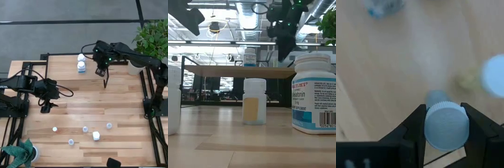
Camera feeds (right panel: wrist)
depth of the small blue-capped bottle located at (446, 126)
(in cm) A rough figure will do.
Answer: 8 centimetres
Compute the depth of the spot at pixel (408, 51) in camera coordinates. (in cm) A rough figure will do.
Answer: 30 centimetres
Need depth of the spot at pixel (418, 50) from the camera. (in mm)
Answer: 297 millimetres
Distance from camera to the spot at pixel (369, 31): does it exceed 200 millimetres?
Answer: yes
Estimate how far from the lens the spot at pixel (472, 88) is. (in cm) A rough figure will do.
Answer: 30 centimetres
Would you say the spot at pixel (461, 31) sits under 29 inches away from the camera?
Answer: yes
